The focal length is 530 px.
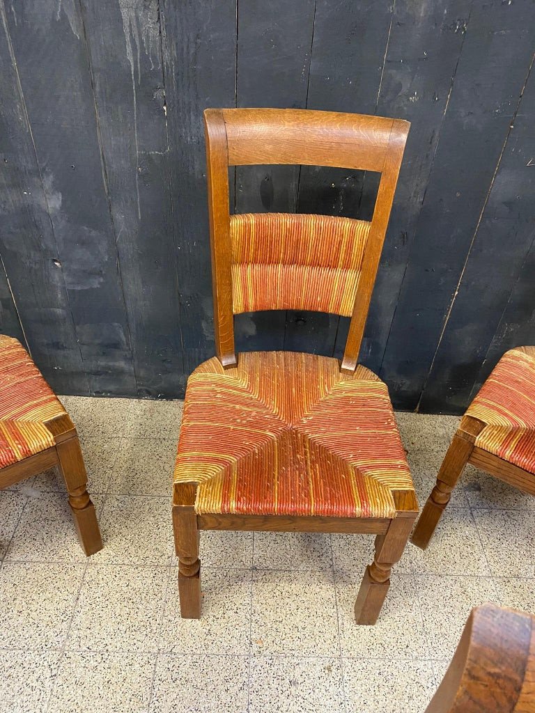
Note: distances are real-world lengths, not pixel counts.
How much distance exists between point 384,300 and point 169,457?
0.84m

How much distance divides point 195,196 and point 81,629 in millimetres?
1127

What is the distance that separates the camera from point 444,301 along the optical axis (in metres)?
1.62

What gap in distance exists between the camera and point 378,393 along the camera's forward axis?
128 cm

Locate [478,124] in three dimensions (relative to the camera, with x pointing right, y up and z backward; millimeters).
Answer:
(516, 565, -1301)

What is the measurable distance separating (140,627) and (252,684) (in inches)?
11.8

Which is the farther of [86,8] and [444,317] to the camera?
[444,317]

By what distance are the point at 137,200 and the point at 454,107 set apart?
2.74 ft

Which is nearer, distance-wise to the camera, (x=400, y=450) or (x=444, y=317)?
(x=400, y=450)

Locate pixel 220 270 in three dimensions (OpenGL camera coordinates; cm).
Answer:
(-11, 20, -122)

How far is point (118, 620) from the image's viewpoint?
4.28 ft

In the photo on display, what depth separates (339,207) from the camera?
4.67 ft

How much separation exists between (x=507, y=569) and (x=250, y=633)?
2.38ft

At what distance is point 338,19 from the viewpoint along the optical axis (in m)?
1.18

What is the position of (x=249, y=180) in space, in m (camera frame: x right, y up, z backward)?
(-0.05, 0.46, -1.40)

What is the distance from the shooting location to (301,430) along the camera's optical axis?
1177mm

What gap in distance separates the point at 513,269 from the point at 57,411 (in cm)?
129

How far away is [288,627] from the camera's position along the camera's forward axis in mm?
1312

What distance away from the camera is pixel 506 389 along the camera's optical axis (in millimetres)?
1312

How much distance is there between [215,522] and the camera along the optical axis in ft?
3.54

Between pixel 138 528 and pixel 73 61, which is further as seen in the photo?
pixel 138 528
